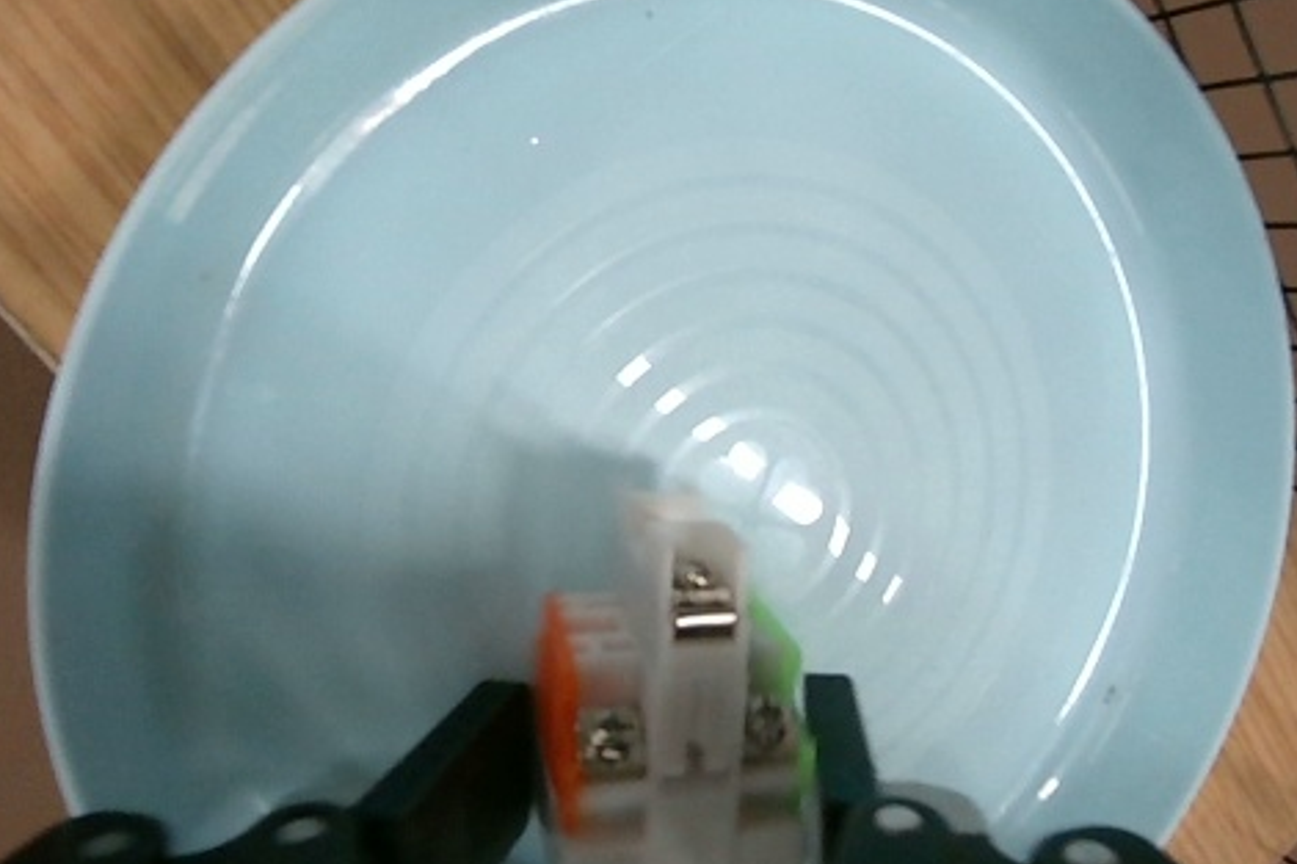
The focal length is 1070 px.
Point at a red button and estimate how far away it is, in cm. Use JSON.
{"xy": [561, 708], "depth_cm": 12.5}
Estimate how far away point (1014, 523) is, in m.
0.174
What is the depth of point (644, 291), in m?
0.150
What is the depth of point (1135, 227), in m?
0.168
